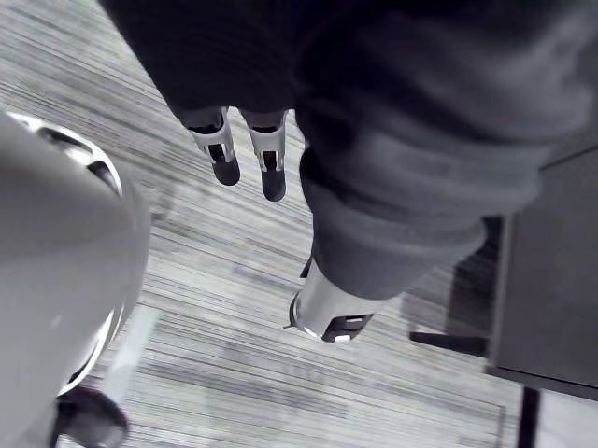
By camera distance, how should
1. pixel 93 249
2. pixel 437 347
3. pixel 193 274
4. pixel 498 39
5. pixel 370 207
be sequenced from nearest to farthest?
pixel 498 39
pixel 370 207
pixel 93 249
pixel 193 274
pixel 437 347

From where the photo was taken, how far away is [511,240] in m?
0.59

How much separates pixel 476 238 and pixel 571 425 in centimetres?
102.1

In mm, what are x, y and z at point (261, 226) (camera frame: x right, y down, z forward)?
(-95, -16, 595)

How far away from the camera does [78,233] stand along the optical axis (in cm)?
11.6

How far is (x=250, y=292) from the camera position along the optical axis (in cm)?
57.2

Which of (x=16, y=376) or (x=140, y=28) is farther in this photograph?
(x=16, y=376)

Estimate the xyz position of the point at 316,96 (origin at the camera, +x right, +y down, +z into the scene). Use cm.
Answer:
(0.2, -2.9, 5.9)

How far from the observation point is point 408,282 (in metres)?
0.10

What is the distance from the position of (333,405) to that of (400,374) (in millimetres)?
183

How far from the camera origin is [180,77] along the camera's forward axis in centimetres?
8.5

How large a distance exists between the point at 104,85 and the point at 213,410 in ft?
2.08

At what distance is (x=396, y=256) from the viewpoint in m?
0.08

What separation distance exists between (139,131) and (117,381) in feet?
1.46

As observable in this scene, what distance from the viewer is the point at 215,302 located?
1.794 ft

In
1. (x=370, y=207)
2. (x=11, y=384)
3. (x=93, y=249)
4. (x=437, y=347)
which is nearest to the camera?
(x=370, y=207)

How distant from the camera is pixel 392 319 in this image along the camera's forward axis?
0.68 m

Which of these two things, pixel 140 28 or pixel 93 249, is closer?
pixel 140 28

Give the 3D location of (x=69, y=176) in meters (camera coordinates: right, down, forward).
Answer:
(-0.100, -0.024, 0.120)

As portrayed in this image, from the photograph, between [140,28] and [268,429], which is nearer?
[140,28]

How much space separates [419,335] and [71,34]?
964 millimetres

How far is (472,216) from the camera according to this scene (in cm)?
6.6
